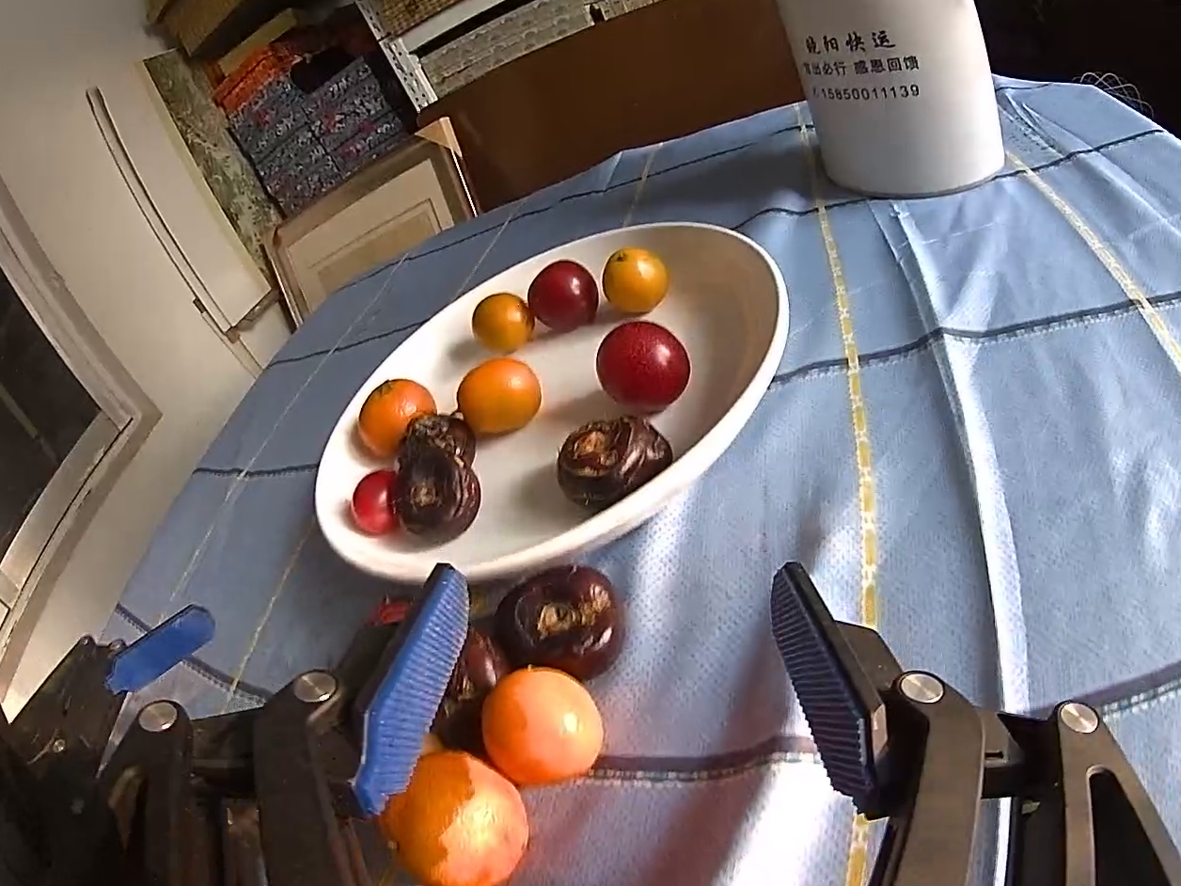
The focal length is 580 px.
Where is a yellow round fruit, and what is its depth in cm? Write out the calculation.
Pixel: (636, 278)
Edge pixels: (602, 280), (669, 280)
Apparent size = 669 − 602 = 67 px
True size ≈ 3.6 cm
Distance from the camera = focal length × true size ÷ apparent size = 580 × 3.6 ÷ 67 = 31.2 cm
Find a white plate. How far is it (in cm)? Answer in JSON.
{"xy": [724, 304], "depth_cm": 28.6}
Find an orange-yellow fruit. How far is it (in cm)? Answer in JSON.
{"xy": [542, 724], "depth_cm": 14.5}
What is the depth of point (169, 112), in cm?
100.7
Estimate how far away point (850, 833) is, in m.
0.115
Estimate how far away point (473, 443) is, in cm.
28.0
